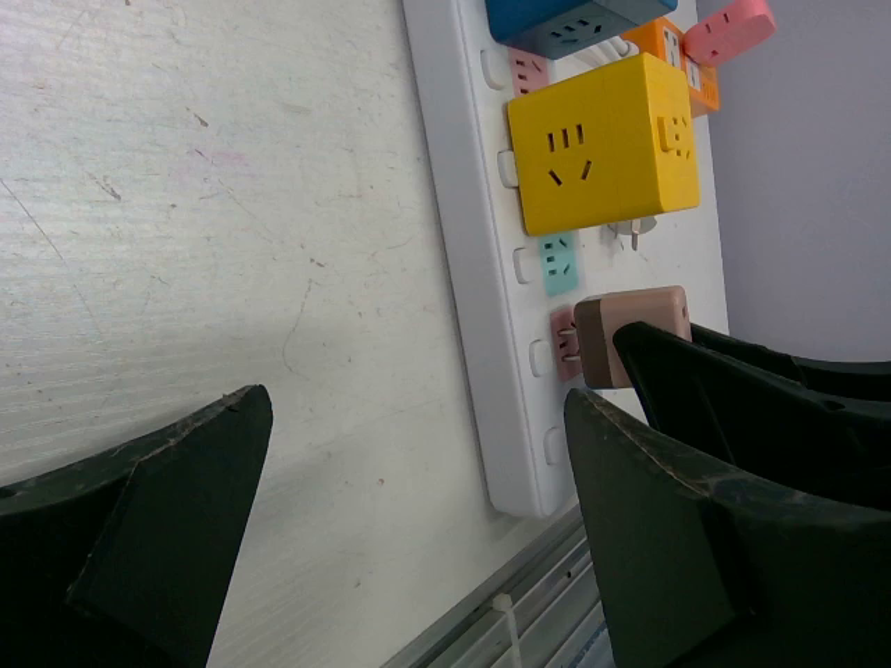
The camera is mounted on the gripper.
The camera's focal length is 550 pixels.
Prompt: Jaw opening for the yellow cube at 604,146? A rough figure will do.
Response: About 7 centimeters.

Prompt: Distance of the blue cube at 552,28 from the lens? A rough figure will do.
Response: 22 centimeters or so.

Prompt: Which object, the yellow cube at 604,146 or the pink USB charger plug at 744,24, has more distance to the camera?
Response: The pink USB charger plug, by depth.

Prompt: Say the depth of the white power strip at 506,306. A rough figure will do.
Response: Around 23 centimeters.

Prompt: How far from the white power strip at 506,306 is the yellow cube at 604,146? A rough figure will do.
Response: That's roughly 7 centimeters.

